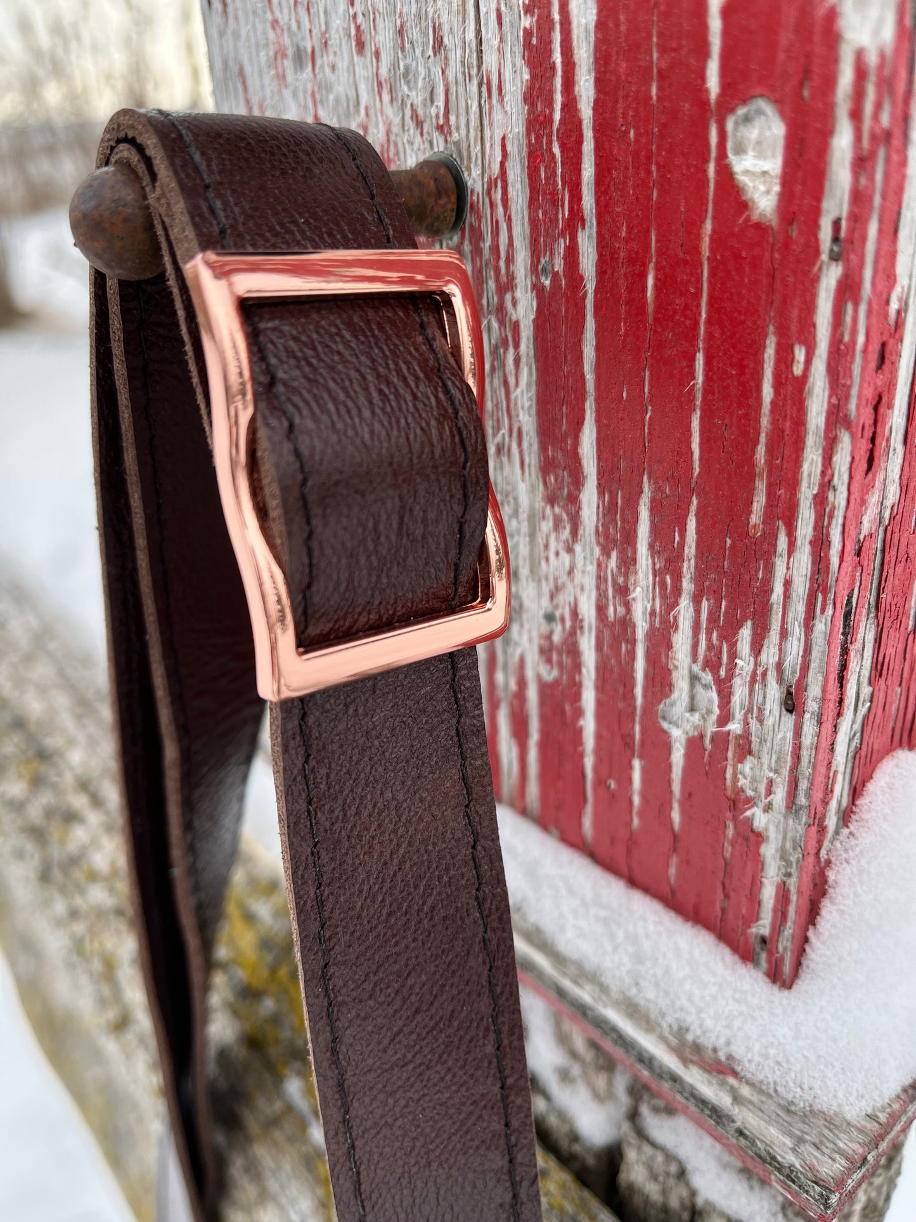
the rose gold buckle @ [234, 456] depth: 14.1 centimetres.
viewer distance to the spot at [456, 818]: 17.6 centimetres.
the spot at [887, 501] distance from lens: 16.3 centimetres.
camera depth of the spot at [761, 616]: 17.4 centimetres.
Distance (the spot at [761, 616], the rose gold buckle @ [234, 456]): 8.5 centimetres.
